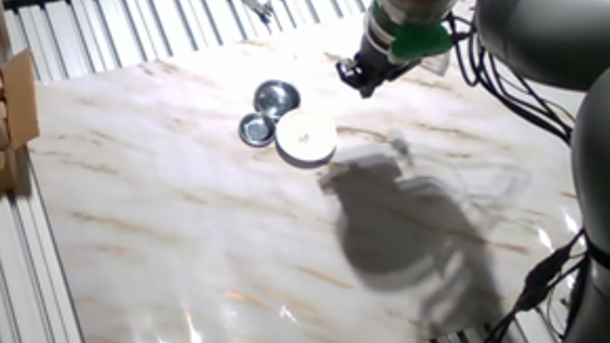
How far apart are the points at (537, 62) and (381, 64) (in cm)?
39.8
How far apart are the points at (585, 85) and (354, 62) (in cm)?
45.8
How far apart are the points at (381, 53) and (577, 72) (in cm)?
40.2
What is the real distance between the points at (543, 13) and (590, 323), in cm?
30.1
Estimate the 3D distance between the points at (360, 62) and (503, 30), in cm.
39.9
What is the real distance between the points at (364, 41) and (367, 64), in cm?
4.0
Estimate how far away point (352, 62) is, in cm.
132.0
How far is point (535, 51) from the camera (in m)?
0.898
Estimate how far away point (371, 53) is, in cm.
128.2
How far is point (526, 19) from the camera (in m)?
0.895
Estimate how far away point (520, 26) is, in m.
0.901
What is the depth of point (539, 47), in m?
0.894
